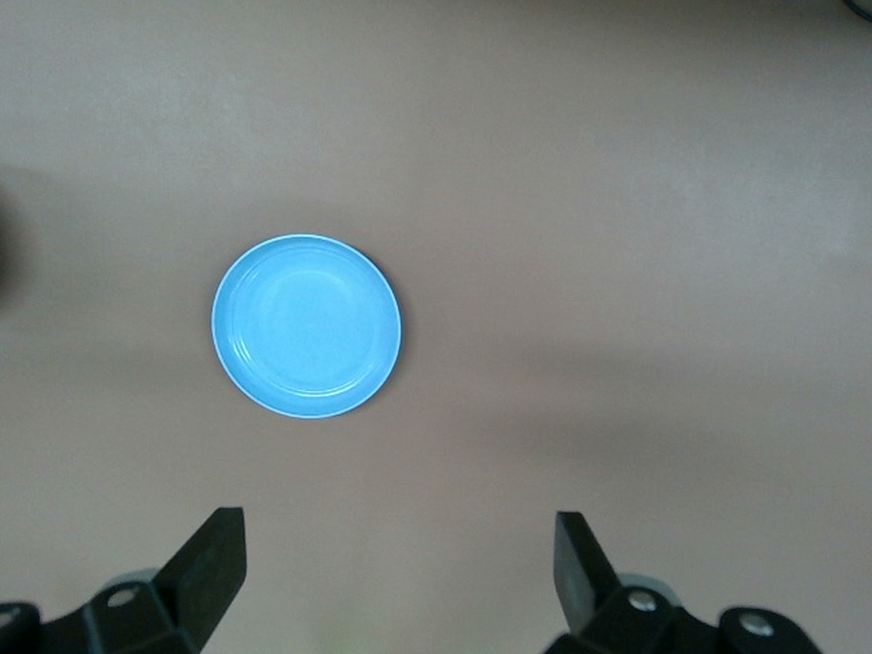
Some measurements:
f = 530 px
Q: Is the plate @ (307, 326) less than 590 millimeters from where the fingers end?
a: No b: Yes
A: b
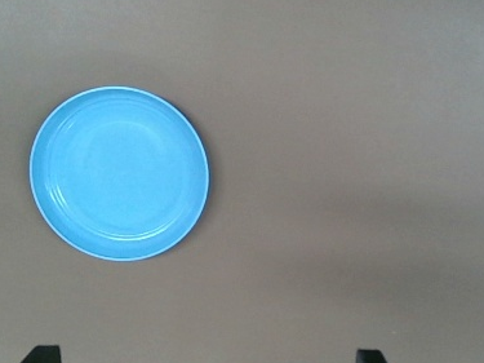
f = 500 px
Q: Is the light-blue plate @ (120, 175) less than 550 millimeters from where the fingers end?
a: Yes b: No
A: a
